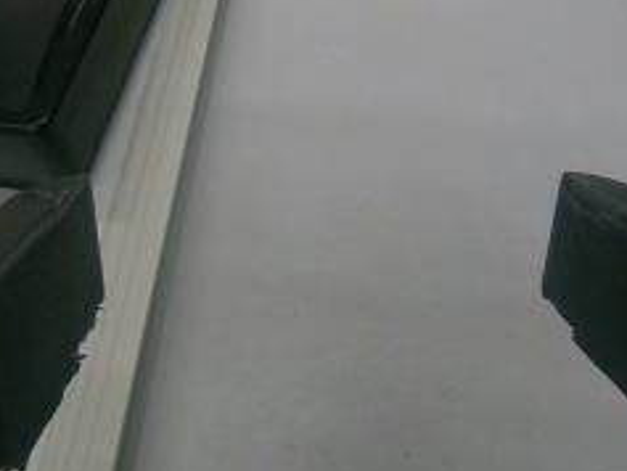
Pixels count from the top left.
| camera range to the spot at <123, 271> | 6in |
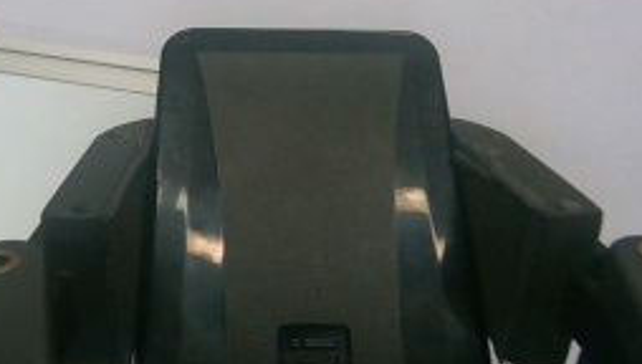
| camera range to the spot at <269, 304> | 3in |
